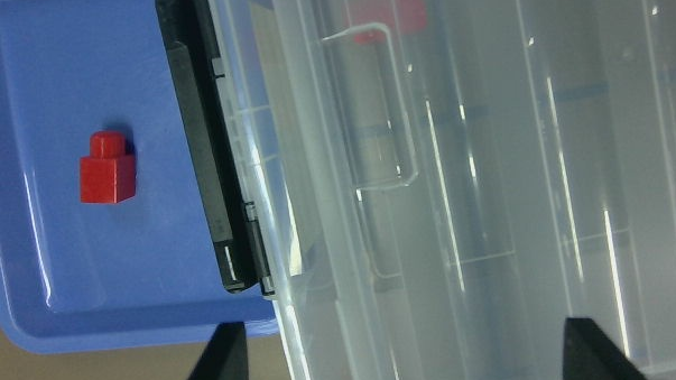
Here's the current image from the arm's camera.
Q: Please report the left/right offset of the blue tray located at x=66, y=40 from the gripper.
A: left: 26.3 cm
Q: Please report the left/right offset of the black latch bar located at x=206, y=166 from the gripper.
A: left: 10.2 cm
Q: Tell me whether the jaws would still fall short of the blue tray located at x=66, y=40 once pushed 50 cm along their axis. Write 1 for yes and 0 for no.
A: 0
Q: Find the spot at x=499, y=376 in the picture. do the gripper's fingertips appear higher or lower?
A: higher
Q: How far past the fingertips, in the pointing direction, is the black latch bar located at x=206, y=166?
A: 13.9 cm
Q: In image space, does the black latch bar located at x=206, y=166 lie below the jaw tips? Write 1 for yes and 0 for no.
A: 0
